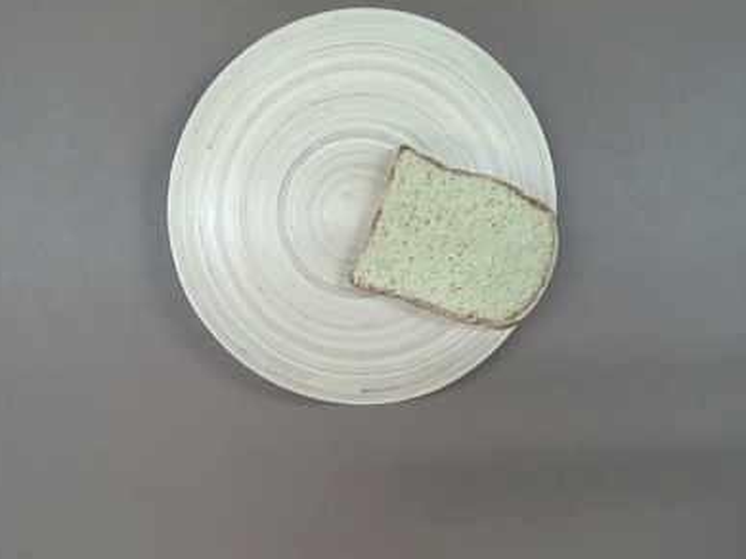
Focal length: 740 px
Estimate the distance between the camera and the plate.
0.596 m
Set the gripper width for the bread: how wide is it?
0.142 m
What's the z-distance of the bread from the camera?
0.575 m
